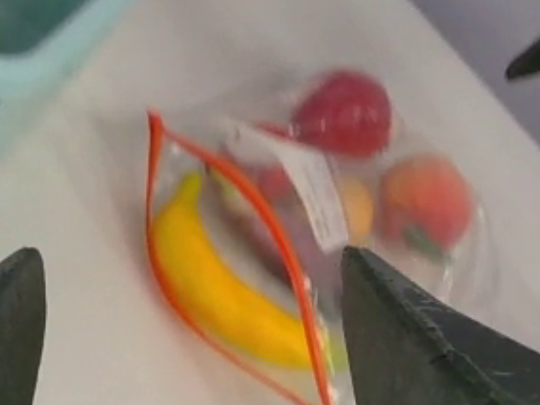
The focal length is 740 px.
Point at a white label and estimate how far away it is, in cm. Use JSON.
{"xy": [255, 147], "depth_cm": 45.5}
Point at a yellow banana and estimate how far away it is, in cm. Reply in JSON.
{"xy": [225, 307], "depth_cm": 43.7}
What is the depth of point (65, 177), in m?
0.479
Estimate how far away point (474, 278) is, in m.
0.561
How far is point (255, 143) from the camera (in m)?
0.456
